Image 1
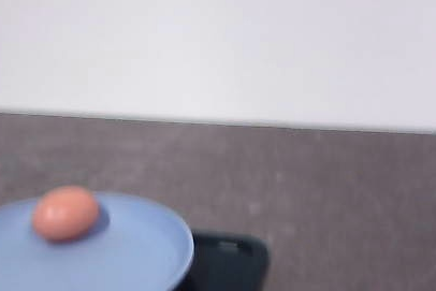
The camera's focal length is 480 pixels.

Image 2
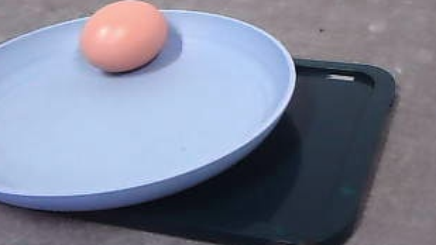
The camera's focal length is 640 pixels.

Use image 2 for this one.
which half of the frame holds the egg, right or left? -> left
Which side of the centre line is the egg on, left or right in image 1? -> left
